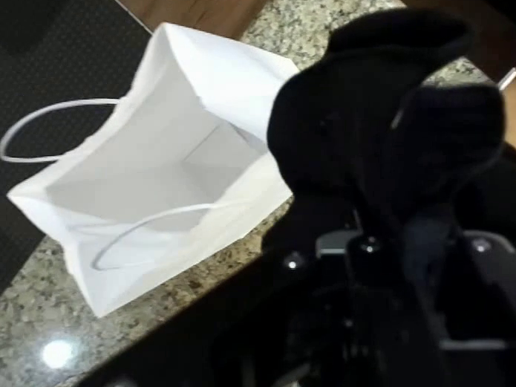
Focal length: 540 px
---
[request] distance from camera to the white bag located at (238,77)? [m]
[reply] Estimated at 0.48 metres.
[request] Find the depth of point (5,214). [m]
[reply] The depth is 1.98 metres.
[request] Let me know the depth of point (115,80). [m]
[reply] Roughly 1.76 metres from the viewpoint.
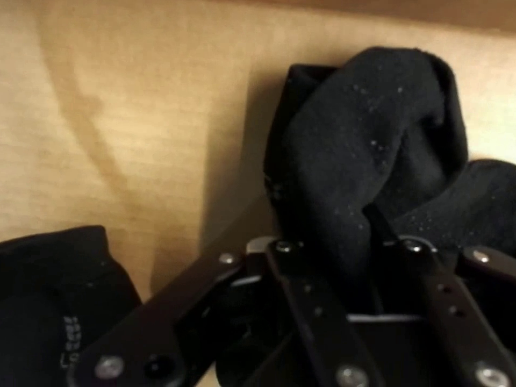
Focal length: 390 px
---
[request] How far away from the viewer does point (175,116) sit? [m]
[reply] 0.18 metres.
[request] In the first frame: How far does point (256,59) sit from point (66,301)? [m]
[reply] Close to 0.45 metres.
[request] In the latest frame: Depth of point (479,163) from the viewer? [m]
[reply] That's 0.17 metres.
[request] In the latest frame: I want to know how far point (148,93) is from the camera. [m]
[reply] That's 0.18 metres.
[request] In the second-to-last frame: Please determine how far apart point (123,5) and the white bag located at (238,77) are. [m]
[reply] Roughly 1.43 metres.
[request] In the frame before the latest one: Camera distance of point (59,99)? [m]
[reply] 1.83 metres or so.
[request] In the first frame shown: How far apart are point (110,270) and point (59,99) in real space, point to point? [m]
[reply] It comes to 1.45 metres.
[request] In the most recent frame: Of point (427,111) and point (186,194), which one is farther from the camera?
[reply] Probably point (186,194).
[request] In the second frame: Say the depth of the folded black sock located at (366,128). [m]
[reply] The camera is 0.14 metres from the folded black sock located at (366,128).
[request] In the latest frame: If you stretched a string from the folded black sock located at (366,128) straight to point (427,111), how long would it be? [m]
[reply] Roughly 0.03 metres.
